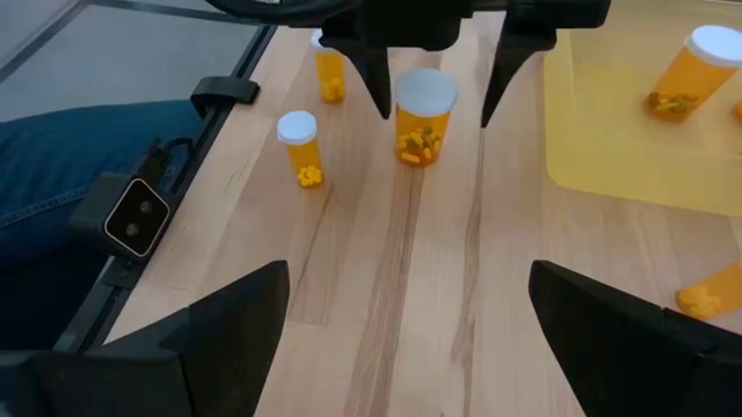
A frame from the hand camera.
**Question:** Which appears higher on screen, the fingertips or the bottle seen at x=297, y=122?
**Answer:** the bottle seen at x=297, y=122

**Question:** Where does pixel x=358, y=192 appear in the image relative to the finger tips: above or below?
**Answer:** above

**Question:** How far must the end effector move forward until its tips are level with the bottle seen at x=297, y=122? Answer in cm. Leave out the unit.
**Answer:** 16.3

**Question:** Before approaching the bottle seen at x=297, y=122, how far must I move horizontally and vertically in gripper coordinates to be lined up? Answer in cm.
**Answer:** left: 6.2, up: 2.2

